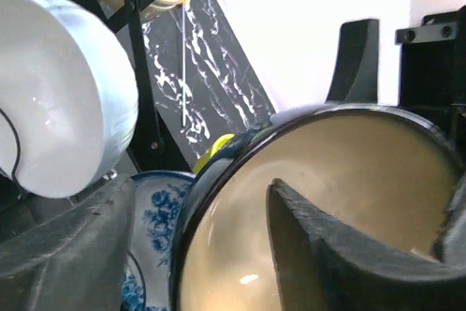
> What's the forward offset of the blue-white patterned bowl at pixel [161, 185] from the fingertips along the tool axis? (in inches)
approx. 2.8 in
> What's the forward offset of the white bowl at pixel [42, 56] from the fingertips along the tool axis? (in inches)
approx. 5.1 in
> Say whether the arm needs to shift left or right to align with the blue-white patterned bowl at pixel [161, 185].
left
> Which way is the white bowl at pixel [42, 56] from the gripper, left or right?
left
